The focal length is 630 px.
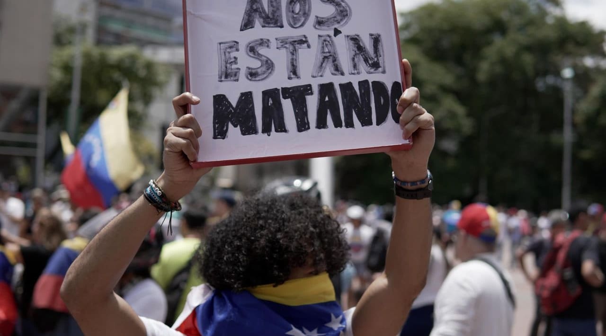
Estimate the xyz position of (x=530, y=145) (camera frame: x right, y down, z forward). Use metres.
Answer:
(12.42, -1.23, 34.53)

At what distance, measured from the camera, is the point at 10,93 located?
20.9m

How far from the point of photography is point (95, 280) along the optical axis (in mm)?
1748

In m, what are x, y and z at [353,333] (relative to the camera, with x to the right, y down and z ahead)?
(0.17, 0.55, 2.10)

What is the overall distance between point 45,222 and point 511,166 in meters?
32.0

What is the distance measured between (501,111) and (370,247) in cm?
2904

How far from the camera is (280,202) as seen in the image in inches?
89.7

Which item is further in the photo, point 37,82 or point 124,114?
point 37,82

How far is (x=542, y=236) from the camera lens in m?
9.30

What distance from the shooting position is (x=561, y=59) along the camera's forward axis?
116 ft

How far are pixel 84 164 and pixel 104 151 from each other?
286 mm

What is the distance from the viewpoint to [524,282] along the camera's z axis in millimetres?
14555

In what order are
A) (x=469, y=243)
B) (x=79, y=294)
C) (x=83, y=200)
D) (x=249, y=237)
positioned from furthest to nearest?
(x=83, y=200) > (x=469, y=243) > (x=249, y=237) > (x=79, y=294)

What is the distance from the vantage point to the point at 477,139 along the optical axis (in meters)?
34.9

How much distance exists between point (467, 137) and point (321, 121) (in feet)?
112

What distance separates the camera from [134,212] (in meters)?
1.75

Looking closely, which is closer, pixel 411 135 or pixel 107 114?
pixel 411 135

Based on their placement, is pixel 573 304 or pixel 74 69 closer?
pixel 573 304

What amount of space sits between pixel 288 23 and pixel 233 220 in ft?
2.39

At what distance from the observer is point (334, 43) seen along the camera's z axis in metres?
1.91

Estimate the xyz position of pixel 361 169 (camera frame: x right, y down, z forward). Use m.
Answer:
(3.25, 0.09, 34.84)

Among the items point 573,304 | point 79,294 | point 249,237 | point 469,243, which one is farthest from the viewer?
point 573,304

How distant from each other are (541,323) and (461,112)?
23.4 m
